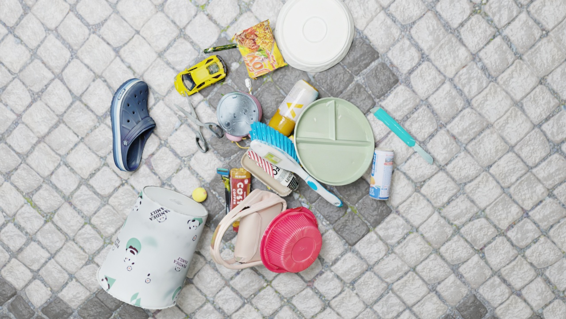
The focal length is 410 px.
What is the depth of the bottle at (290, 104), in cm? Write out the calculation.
Edges: (310, 84), (276, 130)
Real size across the line of sight: about 14.9 cm
Size in the image = sqrt((310 - 276)^2 + (130 - 84)^2) = 57 px
Distance = focal length * real size / size in the image = 410 * 14.9 / 57 = 107.2 cm
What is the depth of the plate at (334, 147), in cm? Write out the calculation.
Edges: (334, 97), (334, 185)
Real size across the line of sight: about 22.7 cm
Size in the image = 185 - 97 = 88 px
Distance = focal length * real size / size in the image = 410 * 22.7 / 88 = 105.8 cm
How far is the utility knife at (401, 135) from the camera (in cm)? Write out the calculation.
Edges: (373, 107), (433, 162)
Real size across the line of sight: about 21.5 cm
Size in the image = sqrt((433 - 373)^2 + (162 - 107)^2) = 81 px
Distance = focal length * real size / size in the image = 410 * 21.5 / 81 = 108.8 cm
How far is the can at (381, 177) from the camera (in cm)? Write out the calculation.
Edges: (384, 148), (378, 199)
Real size across the line of sight: about 13.7 cm
Size in the image = sqrt((384 - 378)^2 + (199 - 148)^2) = 51 px
Distance = focal length * real size / size in the image = 410 * 13.7 / 51 = 110.1 cm
